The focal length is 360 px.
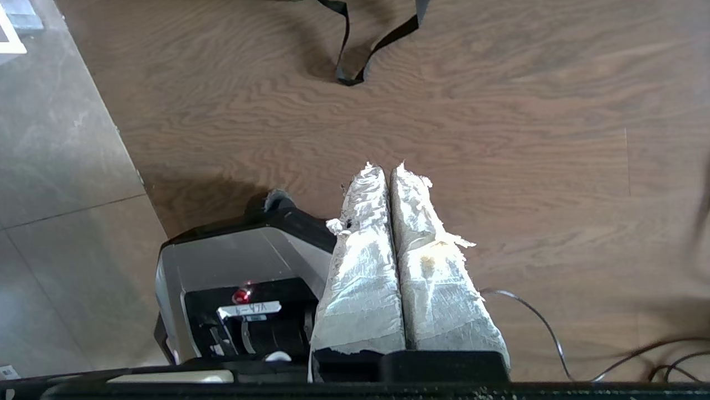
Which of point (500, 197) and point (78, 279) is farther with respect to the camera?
point (78, 279)

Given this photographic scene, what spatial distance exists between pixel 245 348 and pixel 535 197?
2.157 feet

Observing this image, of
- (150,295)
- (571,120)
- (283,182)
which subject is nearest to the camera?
(571,120)

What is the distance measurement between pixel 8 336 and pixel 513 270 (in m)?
1.850

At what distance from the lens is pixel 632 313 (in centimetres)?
73.8

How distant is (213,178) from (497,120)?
64.7cm

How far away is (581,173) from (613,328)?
1.217ft

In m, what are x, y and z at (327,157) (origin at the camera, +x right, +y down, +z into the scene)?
(-0.058, -0.092, 0.770)

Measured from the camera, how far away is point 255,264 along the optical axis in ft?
1.991

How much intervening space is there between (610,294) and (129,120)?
1.155 metres

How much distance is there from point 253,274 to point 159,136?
1.539 ft

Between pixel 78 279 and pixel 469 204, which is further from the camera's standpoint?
pixel 78 279

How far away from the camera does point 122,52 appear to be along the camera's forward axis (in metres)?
0.792

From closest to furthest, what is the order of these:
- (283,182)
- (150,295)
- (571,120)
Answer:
(571,120)
(283,182)
(150,295)

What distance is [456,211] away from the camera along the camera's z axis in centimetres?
74.8

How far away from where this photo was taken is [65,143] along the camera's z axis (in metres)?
0.931

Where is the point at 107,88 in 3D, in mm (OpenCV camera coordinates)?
(-586, -264, 837)

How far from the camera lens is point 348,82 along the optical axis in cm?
69.2

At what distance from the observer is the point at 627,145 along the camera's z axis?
62.7 centimetres

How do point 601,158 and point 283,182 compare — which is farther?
point 283,182

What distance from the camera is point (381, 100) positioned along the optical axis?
69.7 centimetres

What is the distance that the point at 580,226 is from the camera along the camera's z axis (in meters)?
0.698

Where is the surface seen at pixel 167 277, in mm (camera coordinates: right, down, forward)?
(-347, 144, 659)
